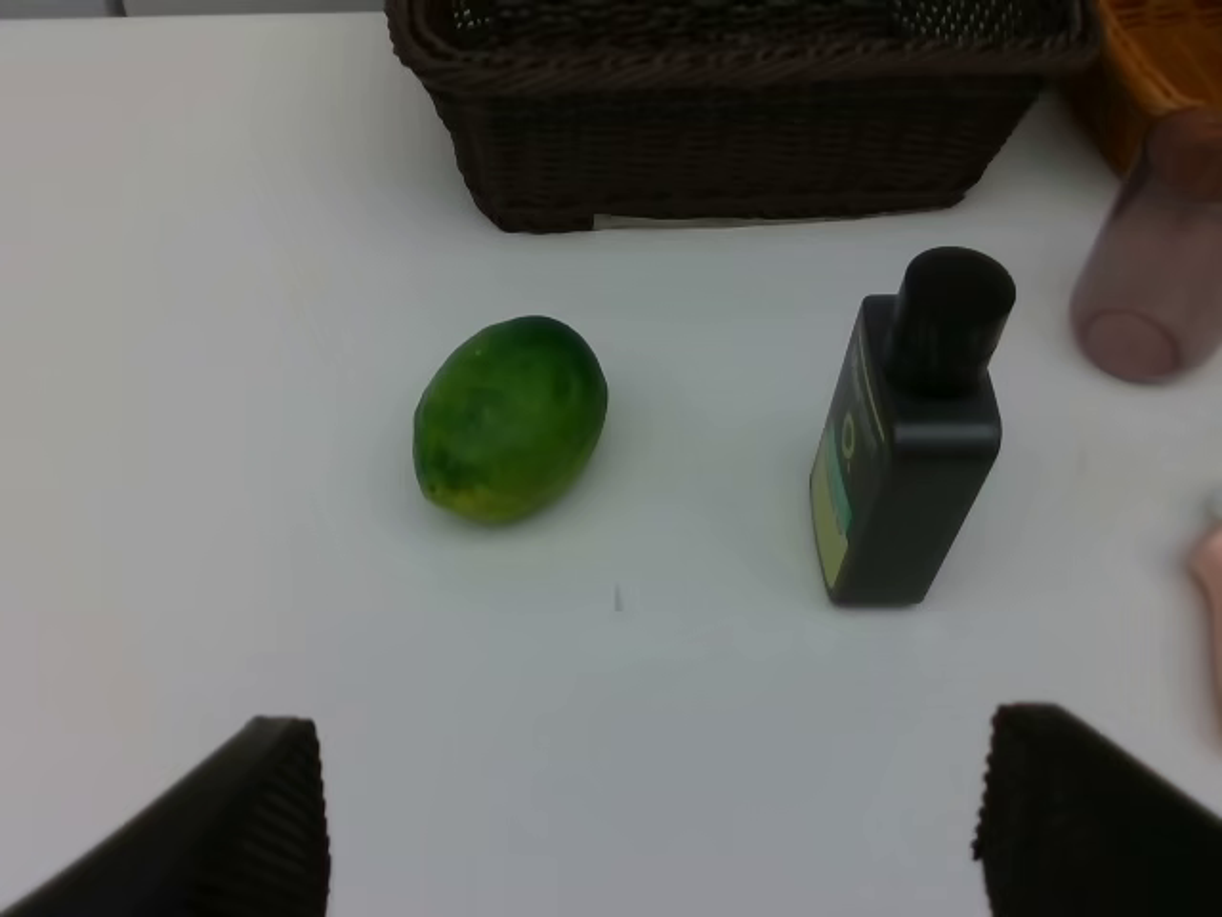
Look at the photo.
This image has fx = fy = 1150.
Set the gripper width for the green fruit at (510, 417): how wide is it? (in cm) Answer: 6.3
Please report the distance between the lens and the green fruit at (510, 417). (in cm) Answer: 39.2
